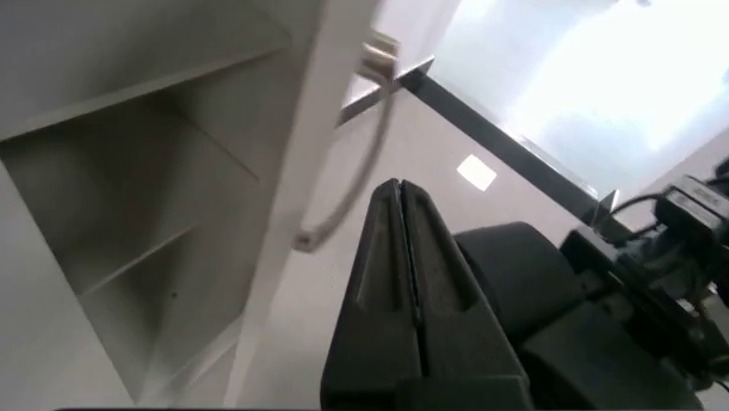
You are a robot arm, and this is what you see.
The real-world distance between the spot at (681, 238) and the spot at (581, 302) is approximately 85 millimeters.
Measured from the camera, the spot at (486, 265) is 284 millimeters away.
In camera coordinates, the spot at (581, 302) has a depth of 293 millimeters.
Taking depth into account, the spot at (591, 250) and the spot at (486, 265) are 104 millimeters apart.
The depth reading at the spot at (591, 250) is 317 millimeters.
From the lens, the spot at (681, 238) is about 279 millimeters away.
